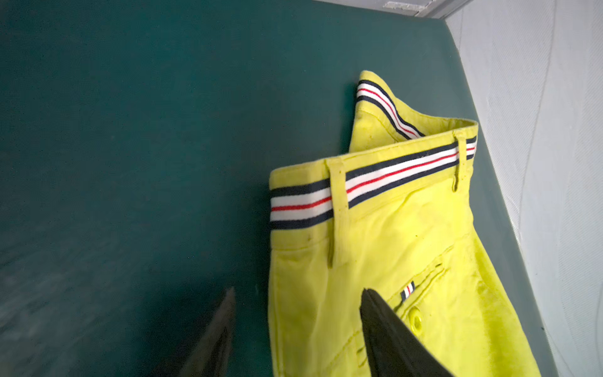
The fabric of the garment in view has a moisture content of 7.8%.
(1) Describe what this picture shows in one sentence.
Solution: Two dark gripper fingers reach toward a yellow garment with a navy, white and red striped waistband, lying on a dark green surface.
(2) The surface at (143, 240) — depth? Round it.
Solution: about 9 centimeters
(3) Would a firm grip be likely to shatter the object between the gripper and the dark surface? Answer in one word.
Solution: No
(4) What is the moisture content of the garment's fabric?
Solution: The fabric's moisture content is 7.8%.
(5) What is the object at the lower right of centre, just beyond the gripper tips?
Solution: A yellow garment
